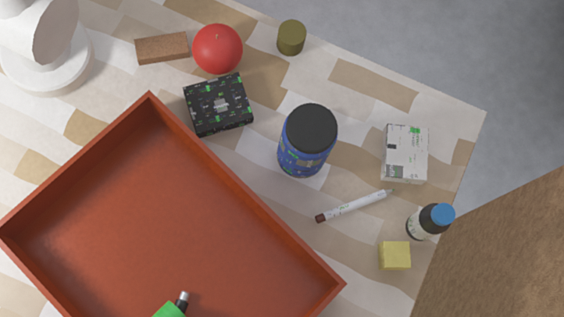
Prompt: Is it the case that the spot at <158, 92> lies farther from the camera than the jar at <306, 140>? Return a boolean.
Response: True

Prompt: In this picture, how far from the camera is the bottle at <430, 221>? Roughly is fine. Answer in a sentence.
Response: The bottle at <430, 221> lies at roughly 840 mm from the camera.

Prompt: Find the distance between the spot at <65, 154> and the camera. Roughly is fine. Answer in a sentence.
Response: The z-distance from the camera to the spot at <65, 154> is 920 mm.

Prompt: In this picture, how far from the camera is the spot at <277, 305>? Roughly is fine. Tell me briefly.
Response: The depth at the spot at <277, 305> is 881 mm.

